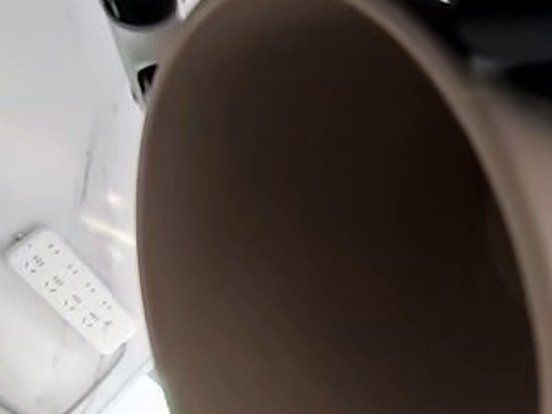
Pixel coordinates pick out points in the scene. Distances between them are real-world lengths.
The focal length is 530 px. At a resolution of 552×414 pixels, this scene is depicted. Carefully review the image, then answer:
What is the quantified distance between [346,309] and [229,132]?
52 millimetres

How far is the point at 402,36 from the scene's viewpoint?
0.062 metres

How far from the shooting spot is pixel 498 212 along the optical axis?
0.430 ft

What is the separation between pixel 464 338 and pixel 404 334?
0.62 inches

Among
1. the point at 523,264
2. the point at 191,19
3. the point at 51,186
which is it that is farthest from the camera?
the point at 51,186

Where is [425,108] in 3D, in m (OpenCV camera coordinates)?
(0.034, -0.023, 0.120)

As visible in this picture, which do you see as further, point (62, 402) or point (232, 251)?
point (62, 402)

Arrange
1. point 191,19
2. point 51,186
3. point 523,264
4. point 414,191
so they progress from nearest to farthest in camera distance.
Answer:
point 523,264 < point 191,19 < point 414,191 < point 51,186

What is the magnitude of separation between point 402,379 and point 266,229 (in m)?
0.049

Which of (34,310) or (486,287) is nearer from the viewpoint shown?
(486,287)

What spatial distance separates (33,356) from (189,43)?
83.2 centimetres

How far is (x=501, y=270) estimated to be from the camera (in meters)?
0.137

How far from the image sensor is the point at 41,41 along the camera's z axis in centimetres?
75.0

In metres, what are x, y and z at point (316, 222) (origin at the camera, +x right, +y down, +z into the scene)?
(0.010, 0.004, 0.129)

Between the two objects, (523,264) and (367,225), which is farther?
(367,225)

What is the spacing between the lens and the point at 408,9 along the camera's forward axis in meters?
0.062

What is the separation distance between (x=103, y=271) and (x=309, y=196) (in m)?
0.782

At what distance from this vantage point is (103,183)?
83.0cm

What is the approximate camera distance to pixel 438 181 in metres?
0.138

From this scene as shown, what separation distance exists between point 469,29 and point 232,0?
0.041 metres

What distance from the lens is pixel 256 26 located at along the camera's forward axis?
0.306 ft

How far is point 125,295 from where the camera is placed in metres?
0.880

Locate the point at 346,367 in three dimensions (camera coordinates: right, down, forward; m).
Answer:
(0.017, 0.039, 0.124)
